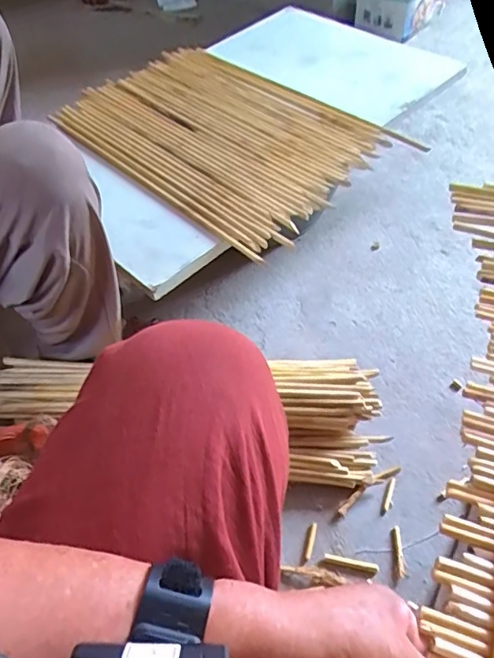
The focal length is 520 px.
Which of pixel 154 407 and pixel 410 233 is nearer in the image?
pixel 154 407

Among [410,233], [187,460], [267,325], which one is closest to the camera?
[187,460]

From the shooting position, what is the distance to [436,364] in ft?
2.64

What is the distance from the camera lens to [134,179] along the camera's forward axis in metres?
0.80

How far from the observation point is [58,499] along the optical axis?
0.32 m

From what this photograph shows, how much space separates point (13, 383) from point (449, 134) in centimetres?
106.8

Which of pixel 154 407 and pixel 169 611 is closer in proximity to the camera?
pixel 169 611

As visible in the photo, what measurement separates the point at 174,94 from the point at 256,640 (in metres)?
0.99

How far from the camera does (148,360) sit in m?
0.36

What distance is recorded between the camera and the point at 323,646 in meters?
0.27

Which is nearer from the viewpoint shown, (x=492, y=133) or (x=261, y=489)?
(x=261, y=489)

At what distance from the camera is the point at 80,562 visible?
0.27 meters

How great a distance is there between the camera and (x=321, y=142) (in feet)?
2.81

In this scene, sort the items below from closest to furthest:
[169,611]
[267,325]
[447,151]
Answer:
[169,611], [267,325], [447,151]

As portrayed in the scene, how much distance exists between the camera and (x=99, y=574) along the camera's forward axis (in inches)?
10.61

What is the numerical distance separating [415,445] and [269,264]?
410mm

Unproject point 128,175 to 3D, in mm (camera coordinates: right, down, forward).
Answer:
(-186, -241, 809)

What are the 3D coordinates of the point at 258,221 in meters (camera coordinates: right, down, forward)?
(0.016, -0.155, 0.745)

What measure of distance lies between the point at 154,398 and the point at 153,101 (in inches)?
31.86

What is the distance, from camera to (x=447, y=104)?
50.44 inches

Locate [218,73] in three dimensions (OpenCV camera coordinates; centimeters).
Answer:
(-5.6, -50.8, 102.3)

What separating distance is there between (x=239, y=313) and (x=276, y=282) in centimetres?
10.1

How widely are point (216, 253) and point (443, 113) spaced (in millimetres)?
855
